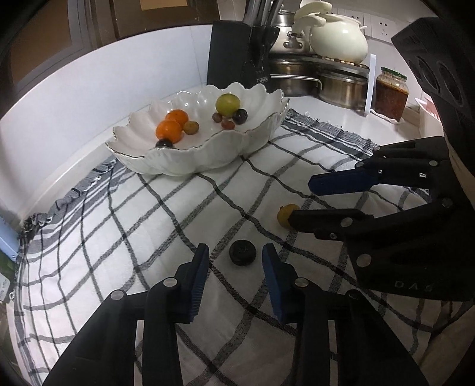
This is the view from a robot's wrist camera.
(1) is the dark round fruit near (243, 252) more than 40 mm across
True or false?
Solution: False
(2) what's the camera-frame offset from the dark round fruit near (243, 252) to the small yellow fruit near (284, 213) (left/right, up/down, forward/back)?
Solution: Right 36 mm / up 30 mm / forward 12 mm
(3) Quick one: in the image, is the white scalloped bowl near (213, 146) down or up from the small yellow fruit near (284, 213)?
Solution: Up
